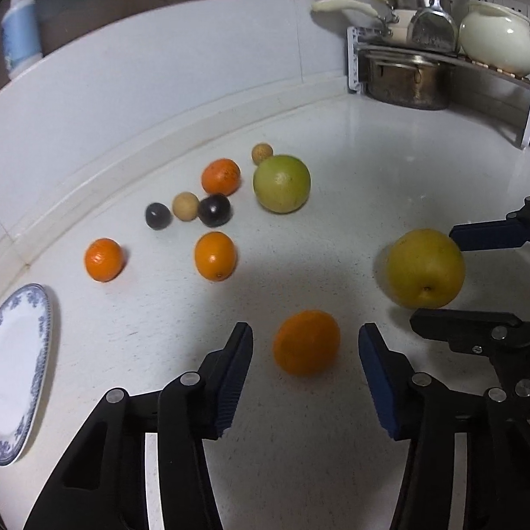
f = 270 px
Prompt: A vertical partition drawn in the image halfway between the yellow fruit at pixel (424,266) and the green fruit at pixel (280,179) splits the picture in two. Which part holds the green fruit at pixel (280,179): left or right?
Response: left

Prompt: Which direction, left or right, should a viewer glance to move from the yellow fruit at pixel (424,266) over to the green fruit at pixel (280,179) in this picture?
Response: left

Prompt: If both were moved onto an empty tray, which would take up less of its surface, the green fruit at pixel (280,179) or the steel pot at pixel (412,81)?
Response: the green fruit

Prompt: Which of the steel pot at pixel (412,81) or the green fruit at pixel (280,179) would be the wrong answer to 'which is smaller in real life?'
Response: the steel pot

